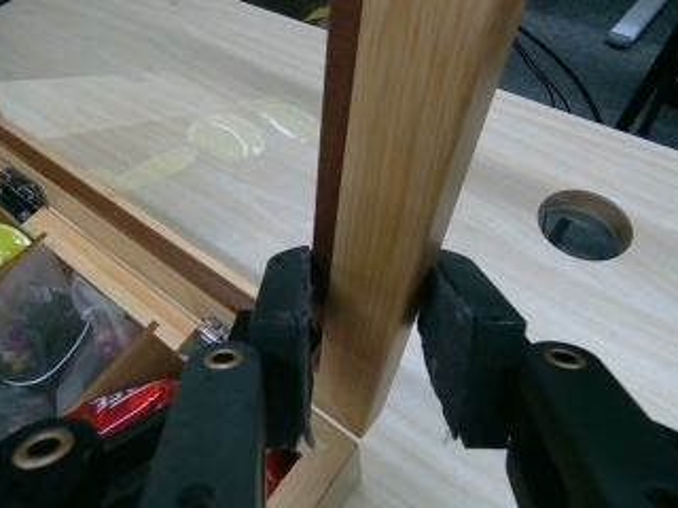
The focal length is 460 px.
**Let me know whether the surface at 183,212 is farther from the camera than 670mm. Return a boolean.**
false

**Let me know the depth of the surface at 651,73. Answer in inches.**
approximately 28.6in

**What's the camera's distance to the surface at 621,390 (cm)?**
approximately 6.2cm

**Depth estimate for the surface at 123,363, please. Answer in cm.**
approximately 15.2cm

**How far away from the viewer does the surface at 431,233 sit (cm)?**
approximately 8.0cm

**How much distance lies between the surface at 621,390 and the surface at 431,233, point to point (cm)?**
approximately 3.6cm

